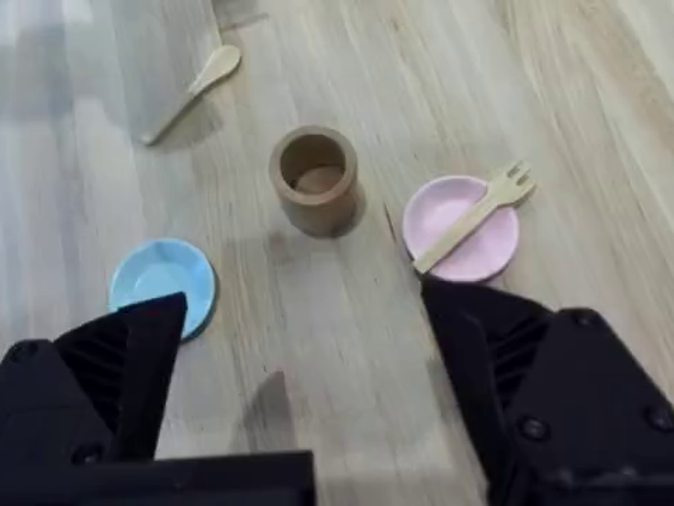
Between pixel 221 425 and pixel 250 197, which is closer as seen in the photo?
pixel 221 425

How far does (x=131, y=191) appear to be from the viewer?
1.315 feet

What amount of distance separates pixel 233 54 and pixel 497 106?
22.0 cm

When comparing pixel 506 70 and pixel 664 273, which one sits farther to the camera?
pixel 506 70

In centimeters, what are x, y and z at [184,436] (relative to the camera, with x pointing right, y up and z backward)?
(-10.4, -12.6, -34.7)

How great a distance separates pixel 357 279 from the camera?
1.224ft

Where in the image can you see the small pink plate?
(487, 250)

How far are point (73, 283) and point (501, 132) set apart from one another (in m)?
0.347

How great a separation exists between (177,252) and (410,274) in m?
0.172

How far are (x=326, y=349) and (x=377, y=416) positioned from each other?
5.6 cm

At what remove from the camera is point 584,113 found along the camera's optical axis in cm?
40.2

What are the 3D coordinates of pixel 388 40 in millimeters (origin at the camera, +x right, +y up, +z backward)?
(42, 178, -430)

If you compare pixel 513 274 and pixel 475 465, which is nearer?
pixel 475 465

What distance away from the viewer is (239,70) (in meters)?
0.428

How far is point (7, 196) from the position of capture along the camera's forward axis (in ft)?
1.328

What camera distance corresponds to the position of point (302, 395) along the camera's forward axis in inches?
13.84

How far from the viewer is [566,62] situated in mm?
415

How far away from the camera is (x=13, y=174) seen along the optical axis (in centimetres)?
41.0
